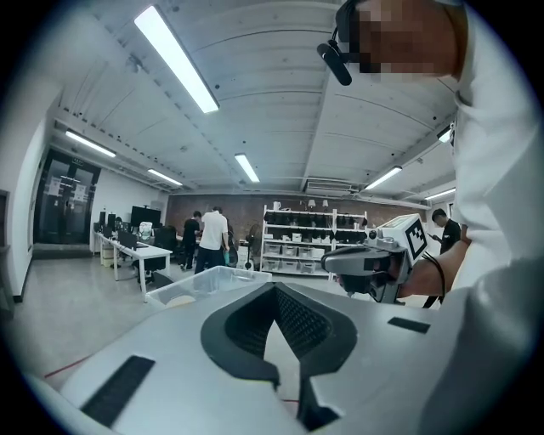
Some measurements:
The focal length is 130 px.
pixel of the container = x=208, y=280
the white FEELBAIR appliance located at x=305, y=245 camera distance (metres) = white FEELBAIR appliance not visible
